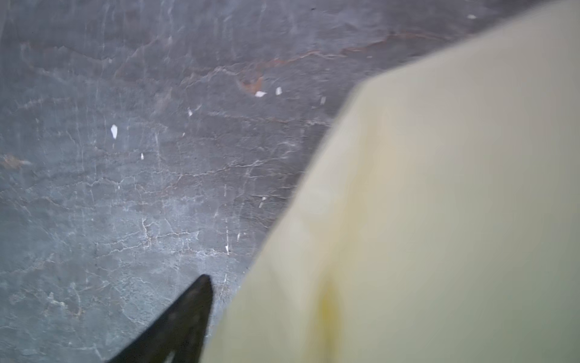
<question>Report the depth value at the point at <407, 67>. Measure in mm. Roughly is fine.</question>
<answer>138mm</answer>
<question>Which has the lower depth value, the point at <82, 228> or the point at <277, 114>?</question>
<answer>the point at <277, 114></answer>
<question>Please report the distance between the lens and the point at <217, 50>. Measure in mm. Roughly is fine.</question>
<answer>159mm</answer>
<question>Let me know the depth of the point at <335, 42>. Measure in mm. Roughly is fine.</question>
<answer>145mm</answer>
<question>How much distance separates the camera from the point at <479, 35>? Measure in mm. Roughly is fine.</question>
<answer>132mm</answer>
